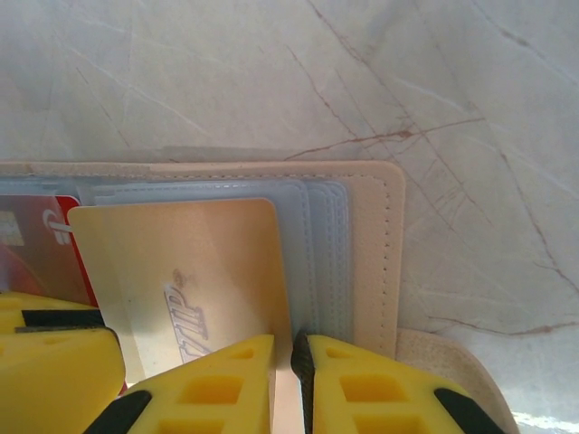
<question>How far away from the viewer does the gold credit card seen at 182,272 sit?</question>
<answer>Roughly 9.1 cm.</answer>
<question>Tell me the distance from the viewpoint to the surface at 417,26.</question>
<answer>6.4 cm or so.</answer>
<question>Estimate the camera's range to the surface at 333,134.</question>
<answer>7.5 cm from the camera.</answer>
<question>How far is the surface at 135,128 from where the picture was taken?</question>
<answer>It's roughly 8.8 cm from the lens.</answer>
<question>How far back from the lens is the surface at 478,84?</question>
<answer>Looks like 6.5 cm.</answer>
<question>Please tell me the depth of the surface at 474,103 as seen from the camera.</question>
<answer>About 6.6 cm from the camera.</answer>
